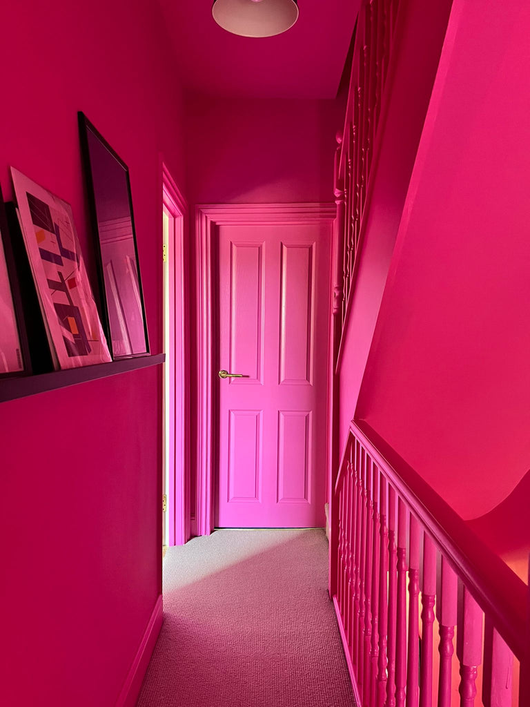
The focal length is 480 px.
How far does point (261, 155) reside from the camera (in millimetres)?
3225

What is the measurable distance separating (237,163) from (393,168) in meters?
2.04

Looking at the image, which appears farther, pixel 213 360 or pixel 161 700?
pixel 213 360

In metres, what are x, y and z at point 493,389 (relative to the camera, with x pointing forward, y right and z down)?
(1.98, 0.94, 0.15)

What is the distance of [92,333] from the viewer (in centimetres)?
127

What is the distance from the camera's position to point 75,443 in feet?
4.29

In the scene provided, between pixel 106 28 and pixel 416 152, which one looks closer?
pixel 416 152

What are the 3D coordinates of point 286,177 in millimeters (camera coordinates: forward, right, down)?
(3238, 142, -1186)

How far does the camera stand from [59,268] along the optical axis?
1.13 metres

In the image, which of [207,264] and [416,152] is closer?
[416,152]

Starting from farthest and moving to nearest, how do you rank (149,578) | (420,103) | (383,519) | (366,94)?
1. (149,578)
2. (366,94)
3. (383,519)
4. (420,103)

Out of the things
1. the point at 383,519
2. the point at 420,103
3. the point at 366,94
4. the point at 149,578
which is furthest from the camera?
the point at 149,578

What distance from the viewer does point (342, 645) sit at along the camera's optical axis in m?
2.15

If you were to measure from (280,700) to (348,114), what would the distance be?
2431 millimetres

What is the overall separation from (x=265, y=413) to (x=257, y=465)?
1.20ft

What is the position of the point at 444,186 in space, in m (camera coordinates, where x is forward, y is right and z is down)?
(1.30, 0.48, -0.45)

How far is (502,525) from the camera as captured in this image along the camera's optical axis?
237cm

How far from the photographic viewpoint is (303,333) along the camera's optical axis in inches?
132

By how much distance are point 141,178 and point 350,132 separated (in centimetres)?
94

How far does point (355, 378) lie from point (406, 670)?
106 centimetres

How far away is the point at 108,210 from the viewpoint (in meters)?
1.55

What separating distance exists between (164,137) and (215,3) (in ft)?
2.35

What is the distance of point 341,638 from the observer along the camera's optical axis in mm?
2182
